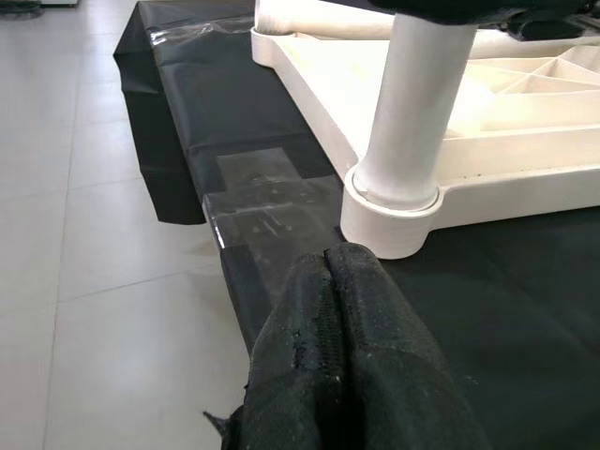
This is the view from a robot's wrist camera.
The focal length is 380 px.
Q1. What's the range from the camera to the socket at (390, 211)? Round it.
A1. The depth is 18 cm.

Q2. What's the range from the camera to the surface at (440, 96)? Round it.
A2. The depth is 15 cm.

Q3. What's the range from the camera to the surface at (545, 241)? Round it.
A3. The depth is 23 cm.

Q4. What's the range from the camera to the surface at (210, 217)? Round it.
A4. The depth is 22 cm.

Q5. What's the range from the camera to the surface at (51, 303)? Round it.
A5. The depth is 90 cm.

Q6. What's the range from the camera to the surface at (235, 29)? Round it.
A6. The depth is 49 cm.

